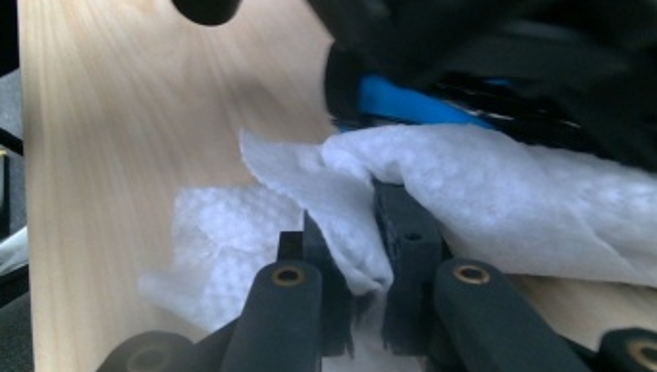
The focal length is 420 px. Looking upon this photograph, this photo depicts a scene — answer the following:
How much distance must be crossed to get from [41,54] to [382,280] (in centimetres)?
22.3

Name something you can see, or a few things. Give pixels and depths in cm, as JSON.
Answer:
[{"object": "white wet wipe", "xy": [505, 186], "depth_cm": 8.2}]

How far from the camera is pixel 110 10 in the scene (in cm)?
21.6

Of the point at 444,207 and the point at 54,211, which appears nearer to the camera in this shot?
the point at 444,207

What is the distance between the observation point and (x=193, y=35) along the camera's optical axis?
0.186m

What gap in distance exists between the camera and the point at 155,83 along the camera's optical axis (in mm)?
174

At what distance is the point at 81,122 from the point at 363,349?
153mm

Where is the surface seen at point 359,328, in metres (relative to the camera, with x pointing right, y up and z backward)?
(0.006, -0.028, -0.082)

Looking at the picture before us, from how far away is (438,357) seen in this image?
0.067m

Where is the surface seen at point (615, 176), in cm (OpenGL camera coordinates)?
(5.2, 0.2, -7.6)

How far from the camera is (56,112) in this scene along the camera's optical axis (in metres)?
0.179

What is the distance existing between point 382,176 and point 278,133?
0.061m

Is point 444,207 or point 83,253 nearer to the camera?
point 444,207

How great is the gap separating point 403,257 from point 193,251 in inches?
2.47

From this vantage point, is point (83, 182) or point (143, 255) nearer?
point (143, 255)

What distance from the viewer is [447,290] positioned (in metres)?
0.062

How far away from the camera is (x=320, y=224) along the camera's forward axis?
77 mm

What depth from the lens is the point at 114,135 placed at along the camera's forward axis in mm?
163
